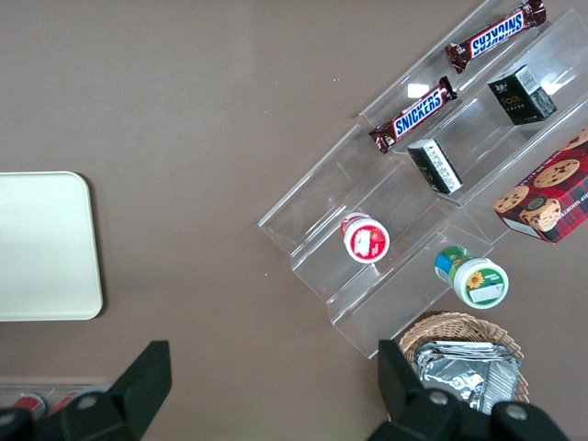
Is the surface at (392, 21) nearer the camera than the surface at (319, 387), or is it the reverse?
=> the surface at (392, 21)
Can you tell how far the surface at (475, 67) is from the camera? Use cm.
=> approximately 53.6 cm
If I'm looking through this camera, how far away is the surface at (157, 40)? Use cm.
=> approximately 55.6 cm
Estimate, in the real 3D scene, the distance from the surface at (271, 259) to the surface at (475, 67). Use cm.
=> approximately 42.7 cm
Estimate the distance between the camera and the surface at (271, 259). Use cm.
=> approximately 61.3 cm
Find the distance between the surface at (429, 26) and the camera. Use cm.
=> approximately 55.2 cm
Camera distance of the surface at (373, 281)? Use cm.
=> approximately 54.0 cm
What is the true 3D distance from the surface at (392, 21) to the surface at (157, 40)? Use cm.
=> approximately 35.6 cm
